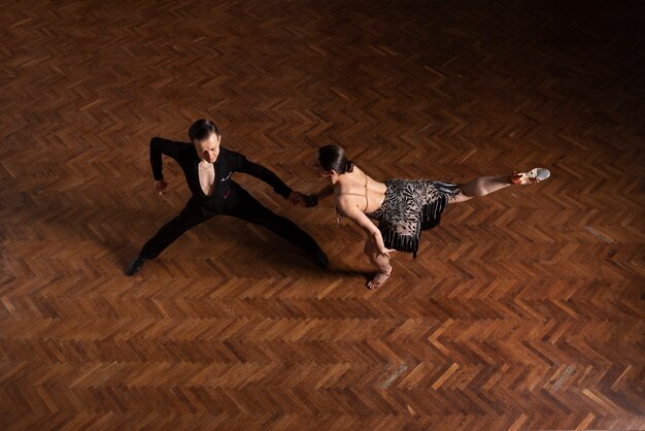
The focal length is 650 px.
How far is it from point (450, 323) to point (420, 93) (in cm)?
234

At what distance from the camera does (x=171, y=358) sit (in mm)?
3896

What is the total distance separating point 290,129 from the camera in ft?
17.4

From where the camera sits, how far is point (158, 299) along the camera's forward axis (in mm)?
4191

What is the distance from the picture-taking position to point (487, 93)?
5.64 m

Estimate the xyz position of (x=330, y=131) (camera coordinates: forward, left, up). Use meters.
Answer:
(5.29, -0.06, 0.68)

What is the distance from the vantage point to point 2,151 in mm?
5078

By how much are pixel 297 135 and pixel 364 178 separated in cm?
173

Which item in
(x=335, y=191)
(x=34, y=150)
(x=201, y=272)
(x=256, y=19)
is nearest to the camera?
(x=335, y=191)

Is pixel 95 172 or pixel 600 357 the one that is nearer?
pixel 600 357

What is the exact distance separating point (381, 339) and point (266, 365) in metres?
0.72

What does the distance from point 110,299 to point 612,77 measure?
4592 millimetres

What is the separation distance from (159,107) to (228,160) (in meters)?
2.10

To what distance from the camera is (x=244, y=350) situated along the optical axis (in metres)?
3.95

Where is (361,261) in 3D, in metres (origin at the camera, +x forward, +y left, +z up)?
(4.40, -0.26, -0.31)

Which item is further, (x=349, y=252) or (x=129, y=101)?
(x=129, y=101)

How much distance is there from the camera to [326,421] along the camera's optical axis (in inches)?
144

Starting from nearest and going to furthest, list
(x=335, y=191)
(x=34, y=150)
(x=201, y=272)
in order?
(x=335, y=191) < (x=201, y=272) < (x=34, y=150)

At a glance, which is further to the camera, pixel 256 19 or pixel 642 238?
pixel 256 19

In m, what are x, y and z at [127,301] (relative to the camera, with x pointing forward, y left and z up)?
(4.18, 1.25, -0.55)

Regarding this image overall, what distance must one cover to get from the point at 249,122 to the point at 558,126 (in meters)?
2.53

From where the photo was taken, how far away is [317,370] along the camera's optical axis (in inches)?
152

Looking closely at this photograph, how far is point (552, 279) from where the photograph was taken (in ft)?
14.0
